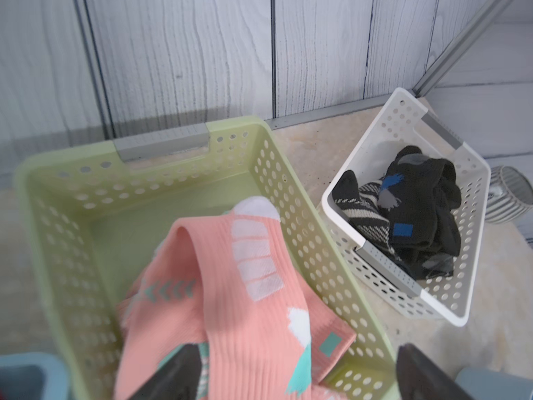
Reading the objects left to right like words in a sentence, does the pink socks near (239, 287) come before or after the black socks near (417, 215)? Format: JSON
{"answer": "before"}
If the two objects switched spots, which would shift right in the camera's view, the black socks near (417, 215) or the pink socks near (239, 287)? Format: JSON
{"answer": "the pink socks"}
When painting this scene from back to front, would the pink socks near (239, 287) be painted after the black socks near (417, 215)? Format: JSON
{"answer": "yes"}
